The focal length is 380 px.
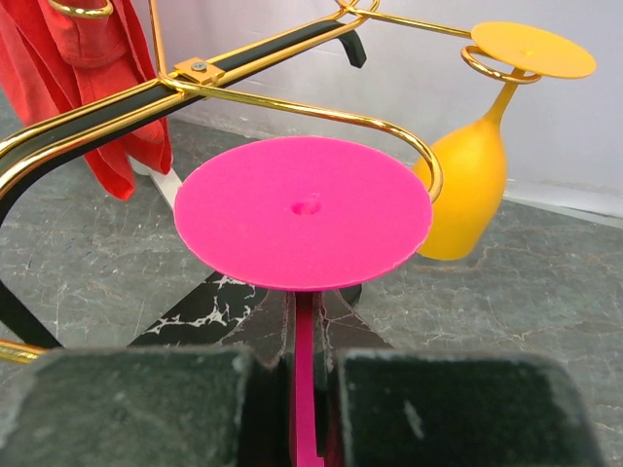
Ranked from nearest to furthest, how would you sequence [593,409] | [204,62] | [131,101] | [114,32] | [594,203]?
[131,101]
[204,62]
[114,32]
[593,409]
[594,203]

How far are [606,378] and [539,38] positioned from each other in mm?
341

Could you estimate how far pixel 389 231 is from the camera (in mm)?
103

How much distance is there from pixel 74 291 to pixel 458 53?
51.4cm

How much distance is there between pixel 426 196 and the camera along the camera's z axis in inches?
4.49

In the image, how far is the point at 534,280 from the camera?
0.454 m

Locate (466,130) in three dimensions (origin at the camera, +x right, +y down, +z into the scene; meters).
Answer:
(0.115, -0.077, 0.279)

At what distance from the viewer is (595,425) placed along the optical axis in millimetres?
351

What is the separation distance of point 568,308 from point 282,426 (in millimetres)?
481

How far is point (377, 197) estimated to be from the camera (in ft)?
0.375

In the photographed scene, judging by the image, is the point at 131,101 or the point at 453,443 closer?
the point at 453,443

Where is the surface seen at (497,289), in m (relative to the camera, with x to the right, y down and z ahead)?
(0.219, 0.064, 0.443)

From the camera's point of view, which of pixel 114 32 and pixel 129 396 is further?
pixel 114 32

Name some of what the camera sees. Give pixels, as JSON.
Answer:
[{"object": "stem", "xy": [304, 389]}]

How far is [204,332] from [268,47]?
26.9 cm

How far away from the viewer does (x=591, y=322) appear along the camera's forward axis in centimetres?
42.0

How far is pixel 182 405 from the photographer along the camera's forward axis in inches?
1.24

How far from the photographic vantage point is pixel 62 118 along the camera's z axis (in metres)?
0.152
